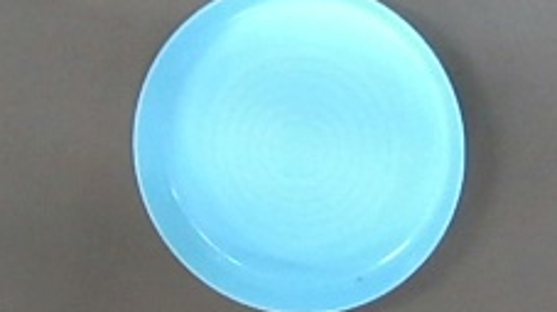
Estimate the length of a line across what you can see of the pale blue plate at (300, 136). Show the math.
Real size ≈ 18.1 cm
Edge pixels: (136, 147), (462, 147)
Size in the image = 462 − 136 = 326 px
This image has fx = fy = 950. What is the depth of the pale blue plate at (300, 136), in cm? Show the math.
Distance from the camera = focal length × real size / size in the image = 950 × 18.1 / 326 = 52.7 cm
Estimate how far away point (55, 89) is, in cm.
55.7
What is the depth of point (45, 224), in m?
0.588
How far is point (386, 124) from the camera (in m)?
0.513
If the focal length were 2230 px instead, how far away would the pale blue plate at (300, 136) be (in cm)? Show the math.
Distance from the camera = focal length × real size / size in the image = 2230 × 18.1 / 326 = 123.8 cm
